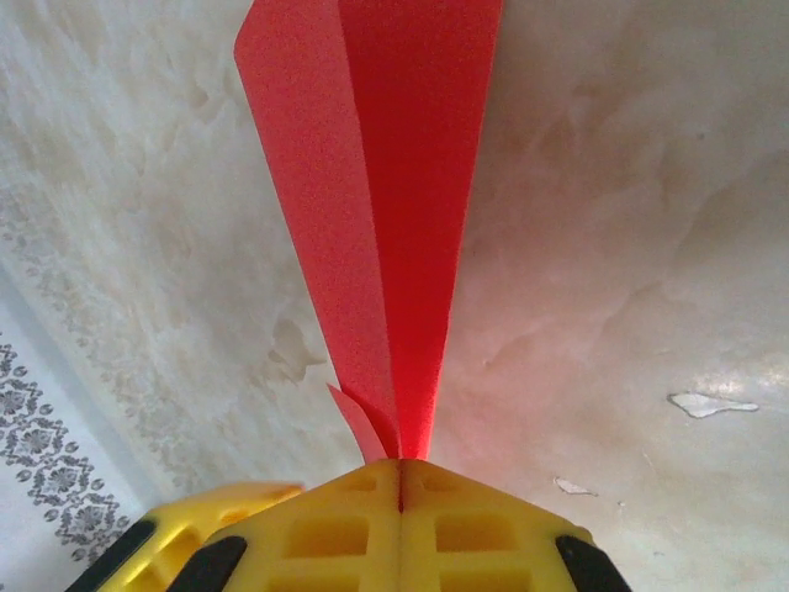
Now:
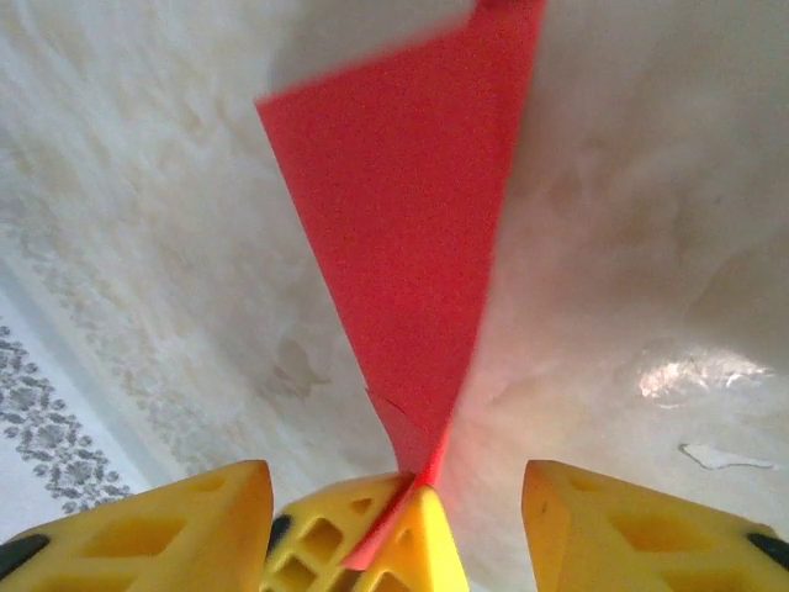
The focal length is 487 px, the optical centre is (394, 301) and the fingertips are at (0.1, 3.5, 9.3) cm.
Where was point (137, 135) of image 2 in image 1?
[144, 116]
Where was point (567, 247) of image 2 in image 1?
[560, 197]
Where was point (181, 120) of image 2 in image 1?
[188, 97]
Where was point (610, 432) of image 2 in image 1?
[600, 388]
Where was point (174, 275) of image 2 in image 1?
[172, 260]
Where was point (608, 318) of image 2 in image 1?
[598, 268]
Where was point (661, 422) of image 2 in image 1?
[650, 373]
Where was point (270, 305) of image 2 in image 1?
[268, 283]
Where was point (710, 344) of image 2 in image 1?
[696, 286]
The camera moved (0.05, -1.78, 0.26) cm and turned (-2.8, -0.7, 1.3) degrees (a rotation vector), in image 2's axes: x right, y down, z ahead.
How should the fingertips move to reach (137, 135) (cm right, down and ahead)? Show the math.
Same point in image 1: (144, 116)
Lens distortion: small
With the camera's turn undone = (144, 116) rotated by (2.8, 0.7, -1.3) degrees = (142, 95)
Disparity in y = 95 - 135 = -40 px
Pixels from centre = 95 - 301 = -206 px
Depth = (focal length * move down - pixels from centre * move ahead) / disparity = (487 * (-1.78) - (-206) * 0.26) / (-40) = (-866.86 - (-53.56)) / (-40) = -813.3 / (-40) = 20.3 cm
Right of the camera ≈ -10.9 cm
Down from the camera ≈ -7.0 cm
From the fingertips = (right, down, depth) - fingertips = (-10.9, -7.0, 20.3) - (0.1, 3.5, 9.3) = (-11.0, -10.5, 11.0) cm
If I closed now, would that point be between the fingertips? no
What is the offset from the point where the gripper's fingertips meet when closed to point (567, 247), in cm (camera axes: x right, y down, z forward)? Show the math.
Same point in image 1: (560, 197)
Lens distortion: small
With the camera's turn undone = (560, 197) rotated by (2.8, 0.7, -1.3) degrees = (566, 167)
Disparity in y = 167 - 247 = -80 px
Pixels from centre = 167 - 301 = -134 px
Depth = (focal length * move down - pixels from centre * move ahead) / disparity = (487 * (-1.78) - (-134) * 0.26) / (-80) = (-866.86 - (-34.84)) / (-80) = -832.02 / (-80) = 10.4 cm
Right of the camera = (x - centre x) * depth / focal length = (567 - 394) * 10.4 / 487 = 3.7 cm
Down from the camera = (y - centre y) * depth / focal length = (247 - 301) * 10.4 / 487 = -1.2 cm
From the fingertips = (right, down, depth) - fingertips = (3.7, -1.2, 10.4) - (0.1, 3.5, 9.3) = (3.6, -4.7, 1.1) cm
If I closed now, would that point be between the fingertips? no
